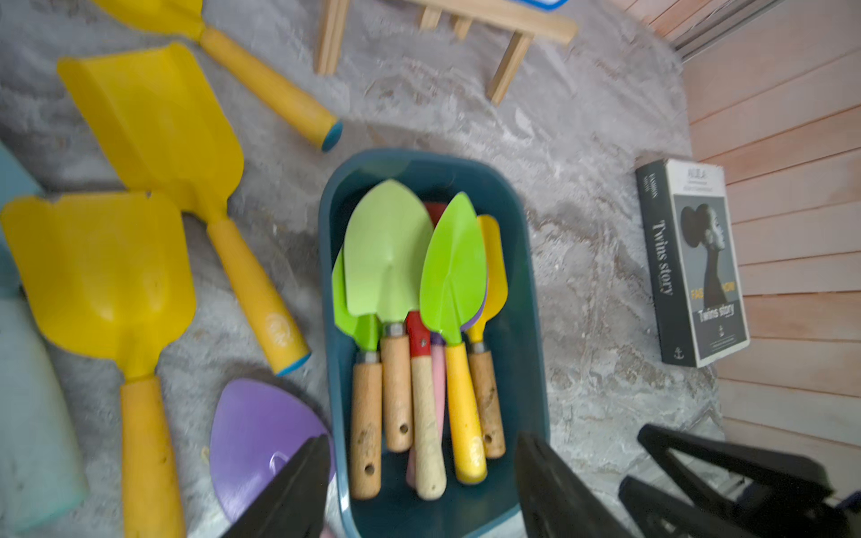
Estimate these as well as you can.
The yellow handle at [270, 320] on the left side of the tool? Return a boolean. true
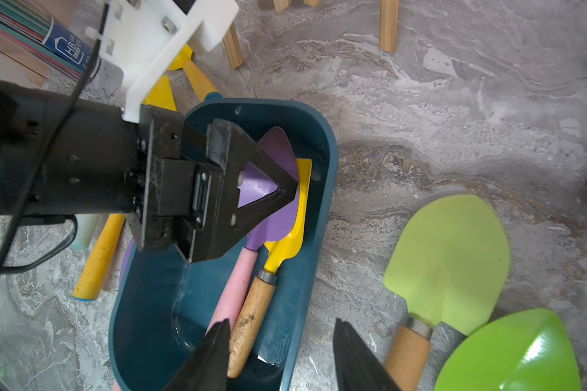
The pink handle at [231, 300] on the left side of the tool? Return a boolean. true
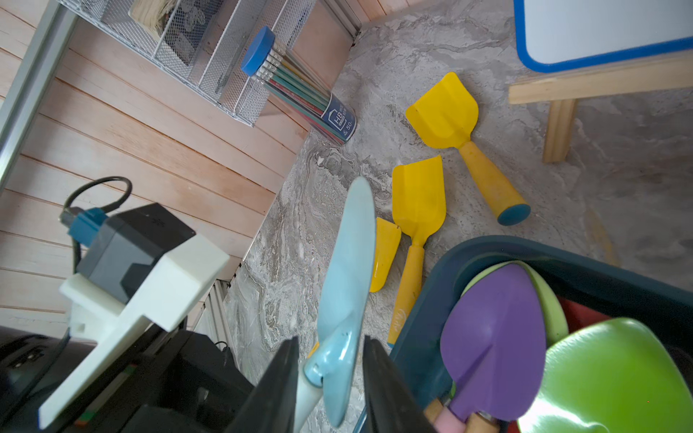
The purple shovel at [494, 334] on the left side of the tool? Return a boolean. false
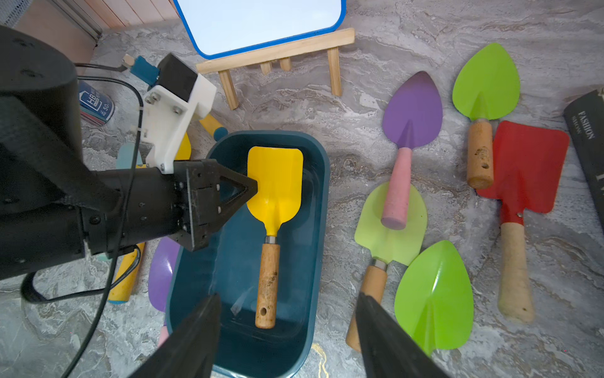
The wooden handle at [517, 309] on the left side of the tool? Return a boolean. false
